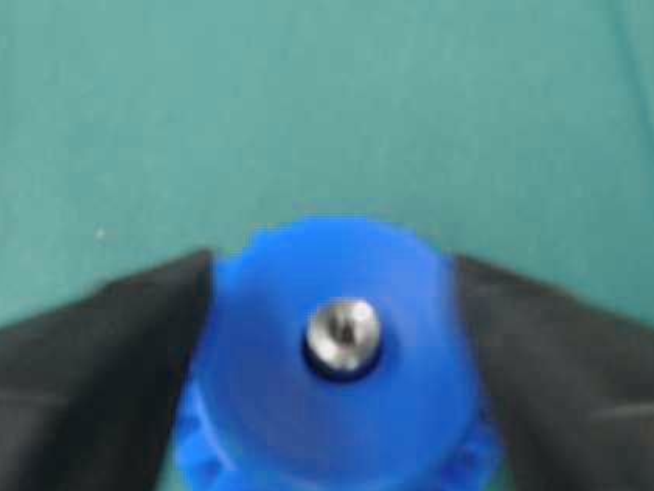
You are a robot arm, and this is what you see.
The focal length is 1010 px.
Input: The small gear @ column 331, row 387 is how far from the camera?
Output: Approx. 6.5 inches.
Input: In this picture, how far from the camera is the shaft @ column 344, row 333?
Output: Approx. 6.5 inches.
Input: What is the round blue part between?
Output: The round blue part is between the two dark gripper fingers.
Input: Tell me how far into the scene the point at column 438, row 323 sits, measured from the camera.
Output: Approx. 6.7 inches.
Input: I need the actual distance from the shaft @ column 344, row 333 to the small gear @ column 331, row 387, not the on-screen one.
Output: Approx. 0.4 inches.
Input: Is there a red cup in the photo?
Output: No, there is no red cup in the photo.
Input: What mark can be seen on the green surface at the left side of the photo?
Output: There is a small pale speck on the green surface.
